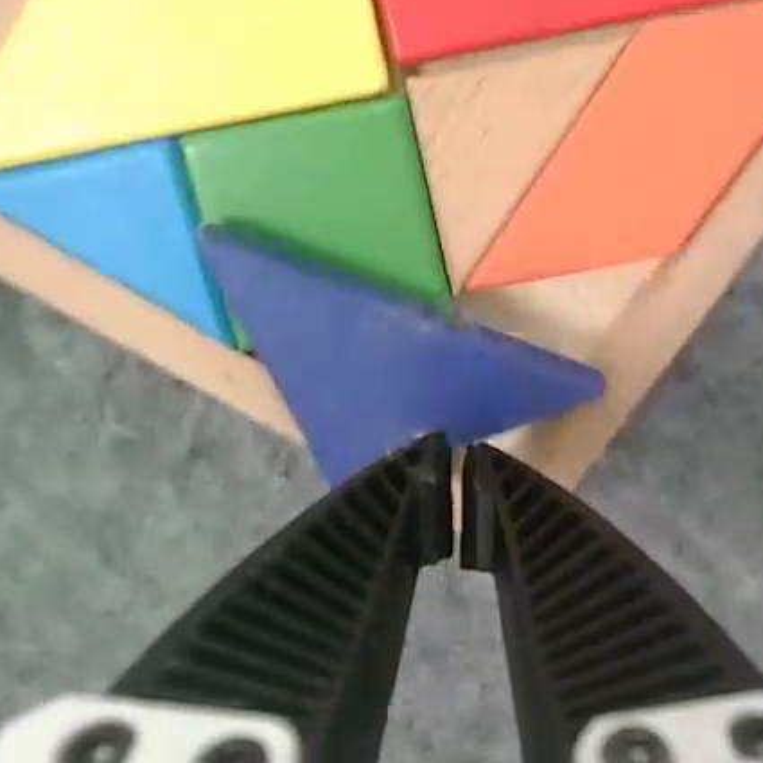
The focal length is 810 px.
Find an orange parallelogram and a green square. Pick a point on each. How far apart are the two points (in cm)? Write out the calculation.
Orange parallelogram: at (674, 137), depth ≈ 13.1 cm
Green square: at (315, 198), depth ≈ 13.3 cm
Gap in the image plane ≈ 5.9 cm
Depth gap = 13.3 - 13.1 = 0.2 cm
Total distance = √(gap in the image plane² + depth gap²) = √(5.9² + 0.2²) = 5.9 cm
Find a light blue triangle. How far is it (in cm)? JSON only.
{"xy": [99, 216], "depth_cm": 13.2}
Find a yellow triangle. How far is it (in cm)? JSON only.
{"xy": [182, 27], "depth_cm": 12.3}
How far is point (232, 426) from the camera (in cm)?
15.3
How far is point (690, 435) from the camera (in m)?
0.16
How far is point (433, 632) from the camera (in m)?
0.17
